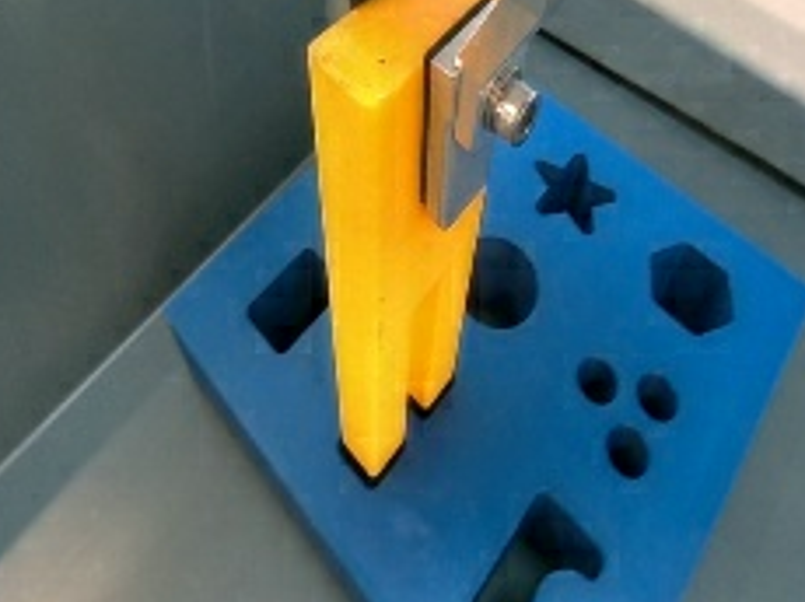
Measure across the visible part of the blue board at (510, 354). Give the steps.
Real span: about 22.7 cm
Edge pixels: (347, 580), (645, 169)
Apparent span = sqrt((645 - 347)^2 + (580 - 169)^2) = 508 px
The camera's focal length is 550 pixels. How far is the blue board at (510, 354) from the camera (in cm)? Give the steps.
Depth = focal length * real span / apparent span = 550 * 22.7 / 508 = 24.6 cm
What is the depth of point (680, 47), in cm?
38.6
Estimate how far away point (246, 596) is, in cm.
25.2
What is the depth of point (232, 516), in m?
0.268
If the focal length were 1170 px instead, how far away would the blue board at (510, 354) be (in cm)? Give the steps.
Depth = focal length * real span / apparent span = 1170 * 22.7 / 508 = 52.3 cm
